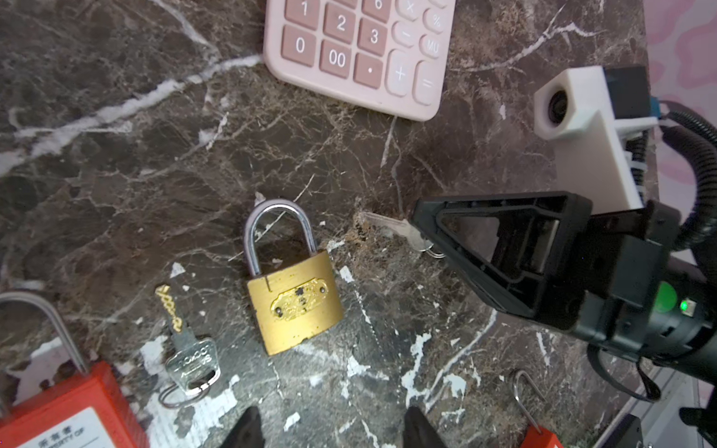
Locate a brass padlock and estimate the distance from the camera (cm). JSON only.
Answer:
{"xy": [294, 297], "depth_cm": 16.3}

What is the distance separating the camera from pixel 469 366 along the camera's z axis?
0.261 meters

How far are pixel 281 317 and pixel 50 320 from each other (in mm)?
97

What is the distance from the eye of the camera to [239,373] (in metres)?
0.163

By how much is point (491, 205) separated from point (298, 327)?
125 millimetres

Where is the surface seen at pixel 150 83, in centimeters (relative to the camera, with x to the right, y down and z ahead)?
(-9.6, -6.0, 14.3)

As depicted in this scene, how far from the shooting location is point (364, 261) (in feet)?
0.679

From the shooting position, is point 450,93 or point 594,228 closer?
point 594,228

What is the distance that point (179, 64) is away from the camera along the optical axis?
0.491ft

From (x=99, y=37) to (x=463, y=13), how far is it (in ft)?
0.777

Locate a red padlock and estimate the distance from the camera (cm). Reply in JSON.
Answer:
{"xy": [63, 446], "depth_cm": 10.8}

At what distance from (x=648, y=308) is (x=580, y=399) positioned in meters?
0.278

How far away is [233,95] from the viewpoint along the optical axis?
0.163m

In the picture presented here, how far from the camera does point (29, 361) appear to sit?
0.384ft

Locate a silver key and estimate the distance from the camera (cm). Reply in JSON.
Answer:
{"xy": [395, 228], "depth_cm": 20.7}

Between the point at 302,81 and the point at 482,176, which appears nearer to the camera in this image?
the point at 302,81

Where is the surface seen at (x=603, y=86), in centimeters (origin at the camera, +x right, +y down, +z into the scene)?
(13.1, -6.9, 18.9)

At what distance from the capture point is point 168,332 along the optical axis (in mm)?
145

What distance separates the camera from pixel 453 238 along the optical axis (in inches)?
7.38

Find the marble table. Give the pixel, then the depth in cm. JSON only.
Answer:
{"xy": [84, 154], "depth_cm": 12.9}

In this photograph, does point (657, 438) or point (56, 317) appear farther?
point (657, 438)
